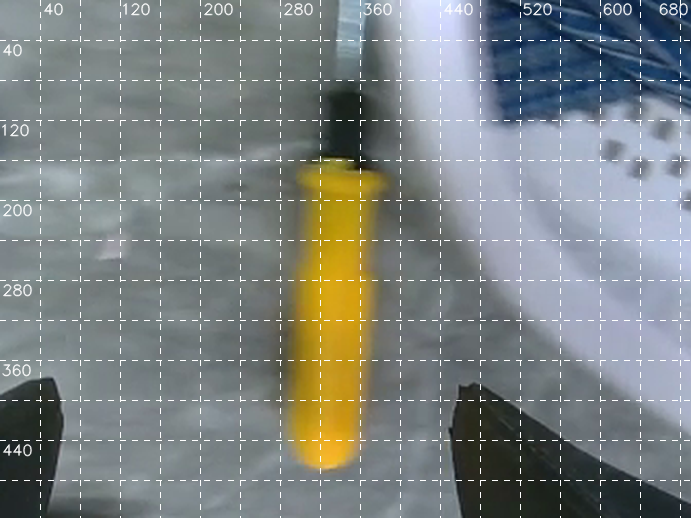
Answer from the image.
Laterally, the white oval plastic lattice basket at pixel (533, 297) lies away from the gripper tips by 5.2 cm right.
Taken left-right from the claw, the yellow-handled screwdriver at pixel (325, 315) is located 1.6 cm right.
